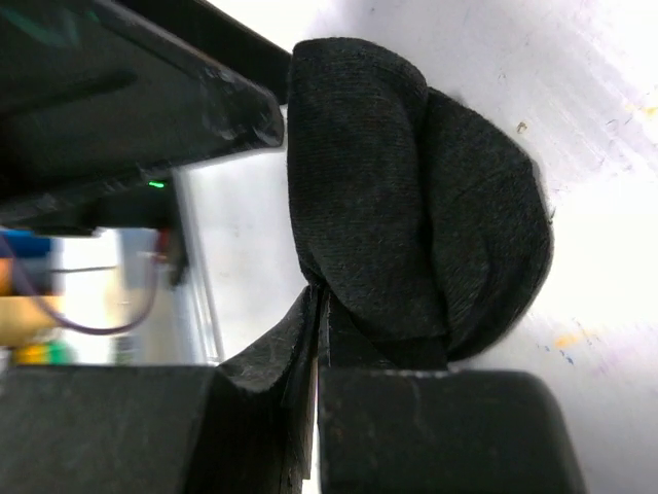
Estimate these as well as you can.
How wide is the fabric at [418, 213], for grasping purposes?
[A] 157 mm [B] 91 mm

[B]

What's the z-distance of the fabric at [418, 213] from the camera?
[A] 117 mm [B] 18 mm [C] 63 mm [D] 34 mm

[A]

